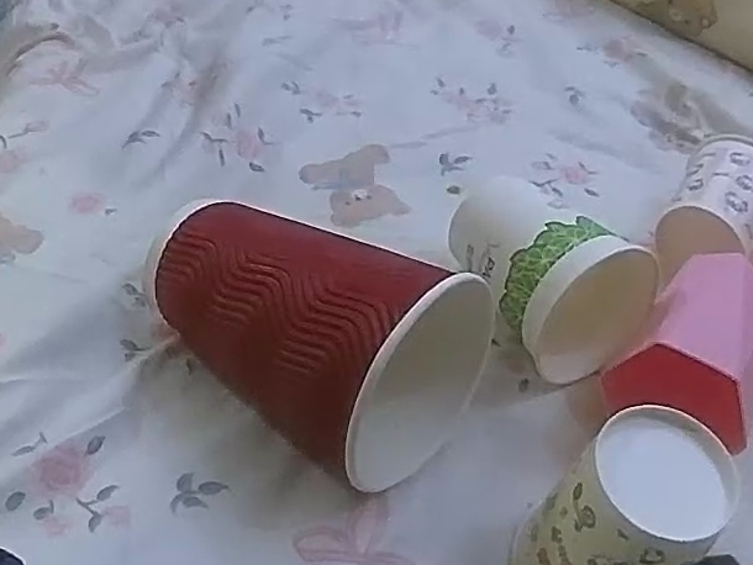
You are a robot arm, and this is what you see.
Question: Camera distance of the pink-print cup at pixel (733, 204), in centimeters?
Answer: 34.9 cm

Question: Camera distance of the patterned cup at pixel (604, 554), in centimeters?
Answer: 22.7 cm

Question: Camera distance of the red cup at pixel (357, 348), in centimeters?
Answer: 24.5 cm

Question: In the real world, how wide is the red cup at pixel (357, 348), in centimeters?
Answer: 7.9 cm

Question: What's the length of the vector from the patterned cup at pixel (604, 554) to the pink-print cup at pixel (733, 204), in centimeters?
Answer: 21.6 cm

